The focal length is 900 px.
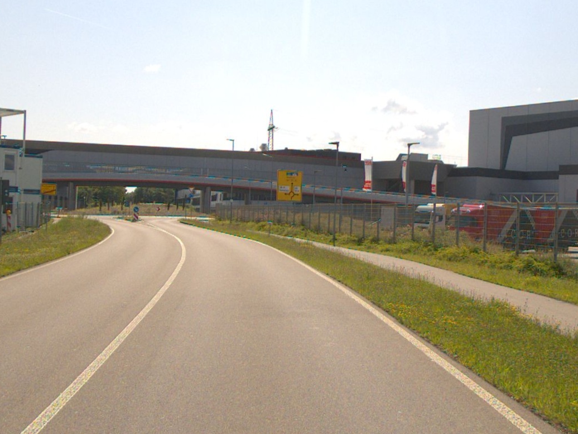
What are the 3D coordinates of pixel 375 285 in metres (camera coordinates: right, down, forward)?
(1.68, 1.28, 17.57)

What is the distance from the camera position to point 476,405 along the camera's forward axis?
23.9 ft

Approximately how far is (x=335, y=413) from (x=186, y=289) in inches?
425

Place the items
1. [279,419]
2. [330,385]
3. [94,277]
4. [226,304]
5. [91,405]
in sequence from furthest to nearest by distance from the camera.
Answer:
[94,277] > [226,304] > [330,385] > [91,405] > [279,419]

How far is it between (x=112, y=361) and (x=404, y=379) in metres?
2.96

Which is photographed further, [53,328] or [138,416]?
[53,328]

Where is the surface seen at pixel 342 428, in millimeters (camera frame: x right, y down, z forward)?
(380, 1434, 6415)

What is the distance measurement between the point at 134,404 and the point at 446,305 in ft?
28.0

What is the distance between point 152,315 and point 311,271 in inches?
404

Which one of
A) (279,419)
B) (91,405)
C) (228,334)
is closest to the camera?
(279,419)

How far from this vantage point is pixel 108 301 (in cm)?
1523

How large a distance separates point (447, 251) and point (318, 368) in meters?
23.6

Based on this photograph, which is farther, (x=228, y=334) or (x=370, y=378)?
(x=228, y=334)

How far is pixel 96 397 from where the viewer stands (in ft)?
24.6

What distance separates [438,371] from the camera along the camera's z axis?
8790 mm

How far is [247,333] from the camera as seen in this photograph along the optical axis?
11.3 meters

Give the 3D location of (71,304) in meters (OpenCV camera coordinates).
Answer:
(-3.56, 1.36, 14.79)

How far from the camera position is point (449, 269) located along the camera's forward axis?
27.2m

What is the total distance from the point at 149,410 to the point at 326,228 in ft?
154

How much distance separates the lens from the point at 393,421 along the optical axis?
673cm

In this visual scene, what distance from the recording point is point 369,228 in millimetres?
44703

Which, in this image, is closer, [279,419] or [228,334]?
[279,419]

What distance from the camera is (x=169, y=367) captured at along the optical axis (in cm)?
885
